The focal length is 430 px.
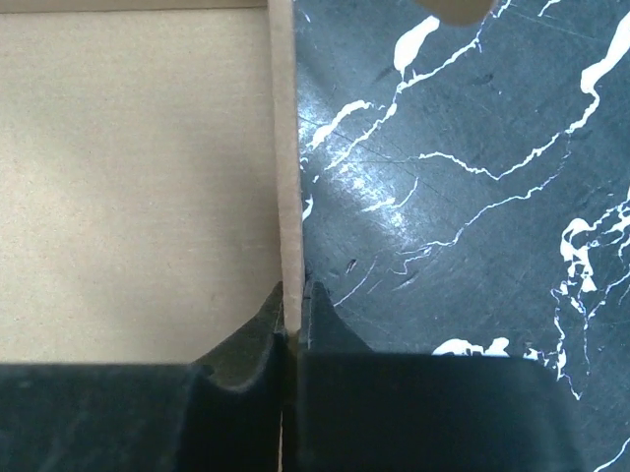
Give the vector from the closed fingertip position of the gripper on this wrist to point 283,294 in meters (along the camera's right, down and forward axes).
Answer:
(-0.004, -0.002, -0.022)

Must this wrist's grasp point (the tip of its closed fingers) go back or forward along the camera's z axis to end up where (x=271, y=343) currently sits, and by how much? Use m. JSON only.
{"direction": "back", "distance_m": 0.061}

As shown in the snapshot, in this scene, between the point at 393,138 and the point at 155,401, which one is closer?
the point at 155,401

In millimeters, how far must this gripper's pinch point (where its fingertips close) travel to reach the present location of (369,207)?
42

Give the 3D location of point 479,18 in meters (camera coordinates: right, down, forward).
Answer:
(0.061, -0.081, 0.156)

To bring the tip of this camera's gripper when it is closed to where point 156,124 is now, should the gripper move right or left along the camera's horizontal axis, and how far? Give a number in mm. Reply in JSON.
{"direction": "left", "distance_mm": 50}

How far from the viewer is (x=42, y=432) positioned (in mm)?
30

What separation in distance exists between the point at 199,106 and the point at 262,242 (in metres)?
0.05

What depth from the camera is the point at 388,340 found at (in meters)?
0.17

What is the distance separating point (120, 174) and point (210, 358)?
0.10 m

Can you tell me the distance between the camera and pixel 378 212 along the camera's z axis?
0.16 m

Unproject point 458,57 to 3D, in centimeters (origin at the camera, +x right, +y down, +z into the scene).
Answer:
(5.3, -6.6, 15.8)

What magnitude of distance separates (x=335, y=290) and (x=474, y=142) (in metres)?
0.08

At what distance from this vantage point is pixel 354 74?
15.7 cm

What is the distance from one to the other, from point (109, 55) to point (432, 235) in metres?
0.13

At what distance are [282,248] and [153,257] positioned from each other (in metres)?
0.05

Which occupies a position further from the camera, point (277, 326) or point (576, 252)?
point (576, 252)

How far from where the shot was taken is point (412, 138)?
0.16 m

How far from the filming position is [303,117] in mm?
158

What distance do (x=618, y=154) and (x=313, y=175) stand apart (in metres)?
0.12

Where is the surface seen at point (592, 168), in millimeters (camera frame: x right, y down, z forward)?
(110, -27, 166)

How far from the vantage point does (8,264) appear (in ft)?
0.51

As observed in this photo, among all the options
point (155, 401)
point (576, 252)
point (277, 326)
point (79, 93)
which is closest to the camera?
point (155, 401)

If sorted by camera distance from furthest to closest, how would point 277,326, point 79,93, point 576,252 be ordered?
point 576,252, point 79,93, point 277,326

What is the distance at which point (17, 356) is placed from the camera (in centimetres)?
16.0

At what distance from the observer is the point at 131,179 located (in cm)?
15.3

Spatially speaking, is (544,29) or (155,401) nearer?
(155,401)
